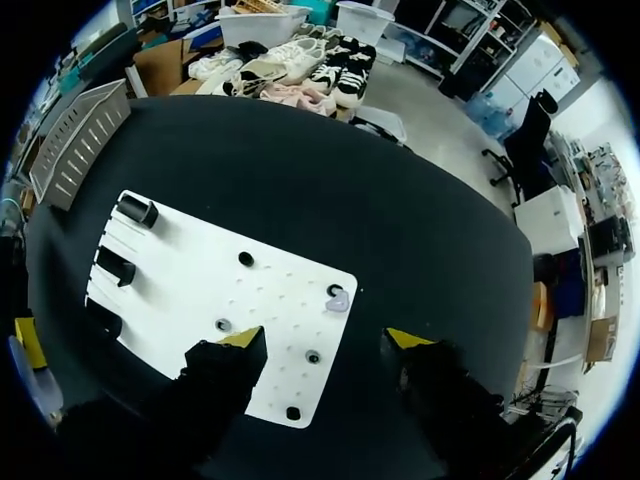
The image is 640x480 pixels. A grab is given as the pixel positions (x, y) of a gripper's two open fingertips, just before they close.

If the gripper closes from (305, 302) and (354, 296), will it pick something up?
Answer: Yes

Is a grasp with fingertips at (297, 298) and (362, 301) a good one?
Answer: Yes

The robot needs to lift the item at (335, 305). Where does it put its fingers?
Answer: [[319, 268], [345, 335]]

